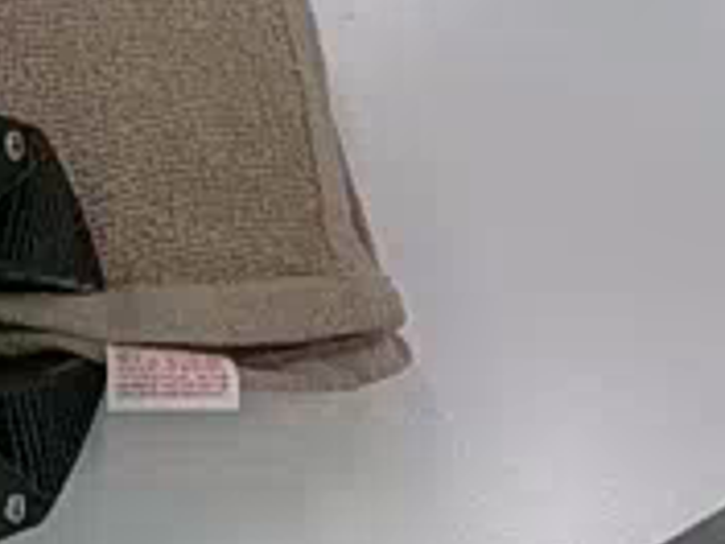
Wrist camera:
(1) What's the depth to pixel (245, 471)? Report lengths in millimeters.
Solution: 211 millimeters.
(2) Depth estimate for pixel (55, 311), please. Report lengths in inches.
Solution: 7.5 inches.
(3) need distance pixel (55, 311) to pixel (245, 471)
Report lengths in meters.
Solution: 0.057 meters.
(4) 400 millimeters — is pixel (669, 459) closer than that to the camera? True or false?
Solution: True.
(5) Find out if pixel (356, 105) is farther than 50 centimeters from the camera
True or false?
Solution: False.
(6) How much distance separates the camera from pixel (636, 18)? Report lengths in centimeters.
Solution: 33.9 centimeters.
